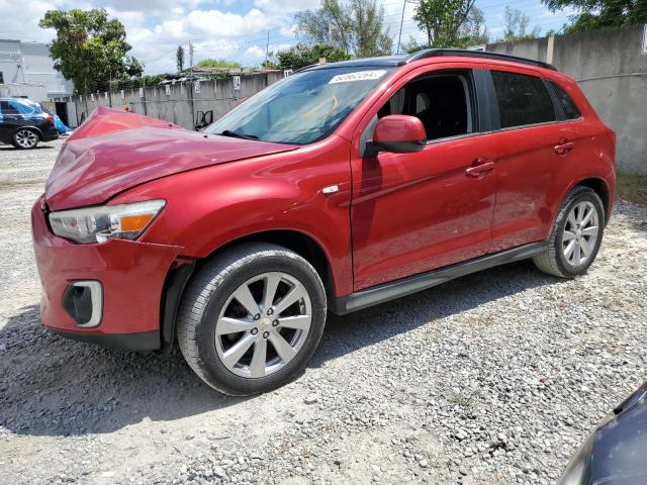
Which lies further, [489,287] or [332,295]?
[489,287]

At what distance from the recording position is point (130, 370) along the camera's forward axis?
120 inches

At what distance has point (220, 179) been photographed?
2.55m

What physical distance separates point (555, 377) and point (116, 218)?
2435mm

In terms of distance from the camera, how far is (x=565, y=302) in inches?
155

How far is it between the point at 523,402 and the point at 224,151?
78.8 inches

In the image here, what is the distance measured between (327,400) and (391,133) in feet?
4.75

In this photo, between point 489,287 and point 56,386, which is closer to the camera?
point 56,386

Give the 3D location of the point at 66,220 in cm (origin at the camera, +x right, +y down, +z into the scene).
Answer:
(-120, -10, 248)

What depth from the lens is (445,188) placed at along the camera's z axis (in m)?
3.28

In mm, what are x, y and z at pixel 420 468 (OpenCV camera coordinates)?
(413, 968, 2277)

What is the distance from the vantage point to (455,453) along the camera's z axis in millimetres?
2363

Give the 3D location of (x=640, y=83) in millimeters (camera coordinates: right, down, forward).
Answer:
(5029, -2526, 8438)

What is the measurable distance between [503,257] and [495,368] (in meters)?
1.04

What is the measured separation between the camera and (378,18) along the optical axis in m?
45.8

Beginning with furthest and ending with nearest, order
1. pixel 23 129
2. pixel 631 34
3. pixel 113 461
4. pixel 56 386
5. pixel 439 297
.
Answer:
pixel 23 129 > pixel 631 34 > pixel 439 297 > pixel 56 386 > pixel 113 461

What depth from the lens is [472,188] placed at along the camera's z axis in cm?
342

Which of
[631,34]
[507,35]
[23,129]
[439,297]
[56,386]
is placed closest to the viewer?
[56,386]

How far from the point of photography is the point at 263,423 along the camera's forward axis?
2.59 m

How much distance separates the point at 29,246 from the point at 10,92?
45.1 meters

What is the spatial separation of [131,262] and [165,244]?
0.17 m

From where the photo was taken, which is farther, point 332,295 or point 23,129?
point 23,129

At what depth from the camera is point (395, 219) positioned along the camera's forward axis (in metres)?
3.09
